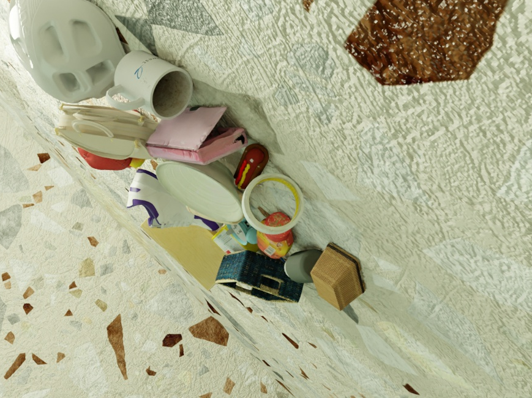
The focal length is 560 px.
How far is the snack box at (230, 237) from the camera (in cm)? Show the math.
Edge pixels: (215, 244), (256, 244)
Actual span ≈ 9.5 cm
Span in the image = 256 - 215 = 41 px
Depth = focal length × actual span / span in the image = 560 × 9.5 / 41 = 129.8 cm
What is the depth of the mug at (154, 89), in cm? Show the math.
Edge pixels: (114, 73), (189, 102)
Actual span ≈ 12.6 cm
Span in the image = √((189 - 114)² + (102 - 73)²) = 80 px
Depth = focal length × actual span / span in the image = 560 × 12.6 / 80 = 88.2 cm
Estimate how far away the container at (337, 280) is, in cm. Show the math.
Edge pixels: (317, 259), (364, 291)
Actual span ≈ 9.7 cm
Span in the image = √((364 - 317)² + (291 - 259)²) = 57 px
Depth = focal length × actual span / span in the image = 560 × 9.7 / 57 = 95.3 cm
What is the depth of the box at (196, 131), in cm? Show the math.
Edge pixels: (146, 144), (226, 110)
Actual span ≈ 14.5 cm
Span in the image = √((226 - 146)² + (144 - 110)²) = 87 px
Depth = focal length × actual span / span in the image = 560 × 14.5 / 87 = 93.3 cm
